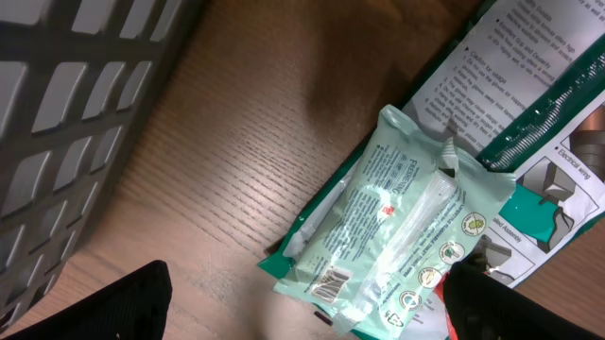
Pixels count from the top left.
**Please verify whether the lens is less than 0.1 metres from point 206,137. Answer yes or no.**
No.

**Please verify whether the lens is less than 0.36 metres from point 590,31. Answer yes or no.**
Yes.

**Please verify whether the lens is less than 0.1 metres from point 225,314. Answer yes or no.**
No.

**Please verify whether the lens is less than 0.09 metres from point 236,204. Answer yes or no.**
No.

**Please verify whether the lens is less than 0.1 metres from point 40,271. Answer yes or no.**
No.

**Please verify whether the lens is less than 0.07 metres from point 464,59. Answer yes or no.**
No.

